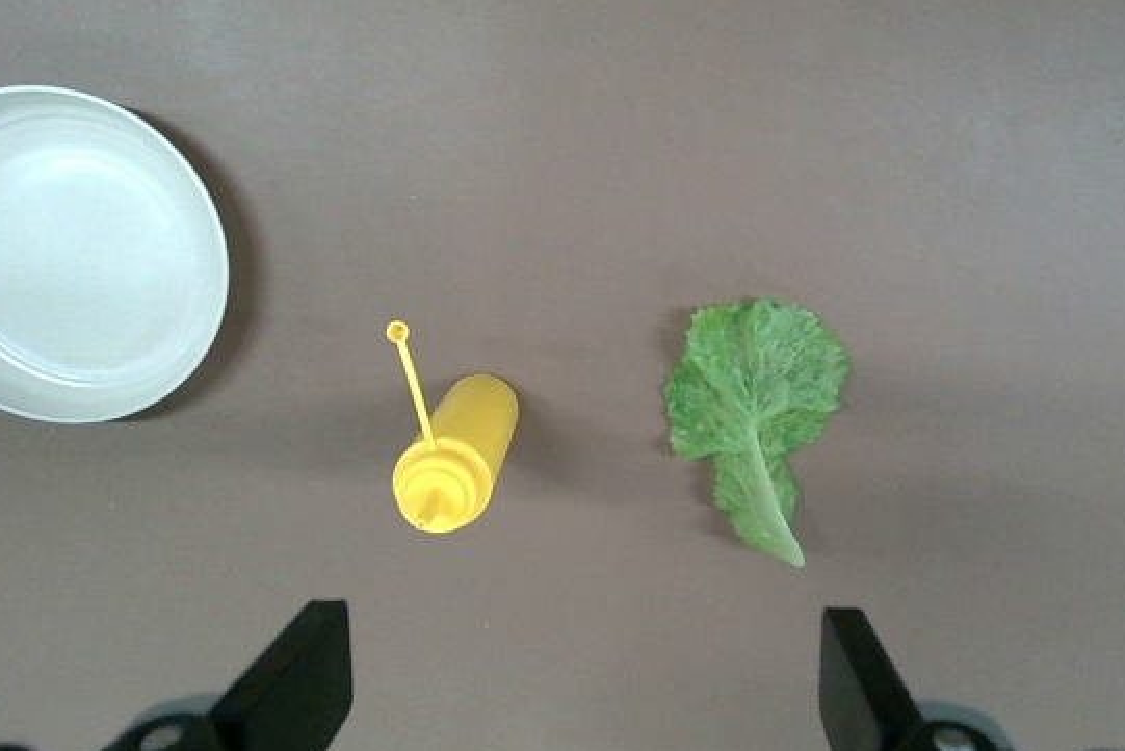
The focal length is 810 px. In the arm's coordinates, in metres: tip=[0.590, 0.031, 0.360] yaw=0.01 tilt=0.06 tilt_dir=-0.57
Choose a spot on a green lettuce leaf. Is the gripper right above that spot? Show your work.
Green lettuce leaf: at (757, 379)
Spot straight below the gripper: (597, 343)
Offset right in the image ≈ 0.101 m
Offset up in the image ≈ -0.022 m
Image right, in the arm's axes = (cos(yaw), sin(yaw)) = (cos(0.01), sin(0.01)) = (1.000, 0.010)
Image up, in the arm's axes = (-sin(yaw), cos(yaw)) = (-0.010, 1.000)
Move = offset right × image right + offset up × image up = 0.101 × (1.000, 0.010) + (-0.022) × (-0.010, 1.000) = (0.101, -0.021) m
Target = tip + move = (0.590, 0.031) + (0.101, -0.021) = (0.691, 0.010) m
Distance to move = √(0.101² + (-0.021)²) = 0.103 m
Lined up (within 0.02 m)? 0.103 ≥ 0.02, so no
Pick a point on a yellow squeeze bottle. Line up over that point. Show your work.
Yellow squeeze bottle: at (443, 479)
Spot straight below the gripper: (597, 343)
Offset right in the image ≈ -0.072 m
Offset up in the image ≈ -0.038 m
Image right, in the arm's axes = (cos(yaw), sin(yaw)) = (cos(0.01), sin(0.01)) = (1.000, 0.010)
Image up, in the arm's axes = (-sin(yaw), cos(yaw)) = (-0.010, 1.000)
Move = offset right × image right + offset up × image up = -0.072 × (1.000, 0.010) + (-0.038) × (-0.010, 1.000) = (-0.072, -0.039) m
Target = tip + move = (0.590, 0.031) + (-0.072, -0.039) = (0.518, -0.008) m
Distance to move = √((-0.072)² + (-0.039)²) = 0.082 m
Already lined up (within 0.02 m)? 0.082 ≥ 0.02, so no
